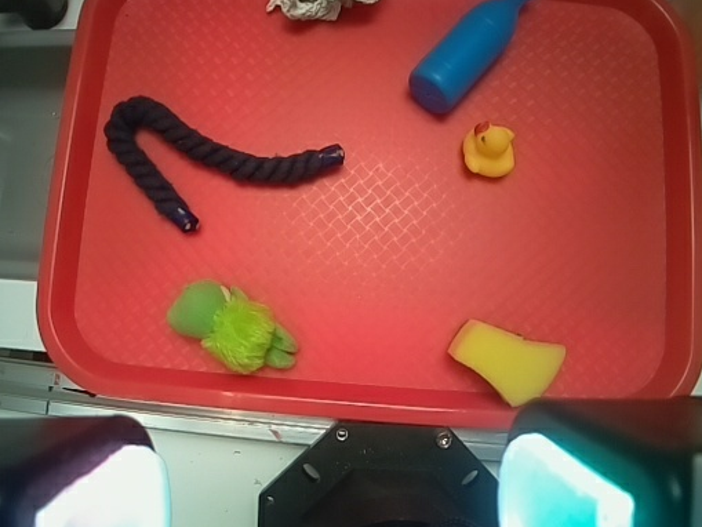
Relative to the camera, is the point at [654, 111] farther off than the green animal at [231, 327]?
Yes.
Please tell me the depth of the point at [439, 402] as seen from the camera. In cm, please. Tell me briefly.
The camera is separated from the point at [439, 402] by 26.8 centimetres.
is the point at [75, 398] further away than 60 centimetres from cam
No.
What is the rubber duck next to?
The rubber duck is next to a blue bottle-shaped object.
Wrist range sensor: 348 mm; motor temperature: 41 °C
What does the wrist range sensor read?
The wrist range sensor reads 348 mm.
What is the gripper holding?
The gripper isn't holding anything.
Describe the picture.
A robot gripper is above a red tray holding a dark rope, a blue bottle-shaped object, a yellow rubber duck, a fuzzy green toy, a yellow sponge-like piece and a crumpled whitish item.
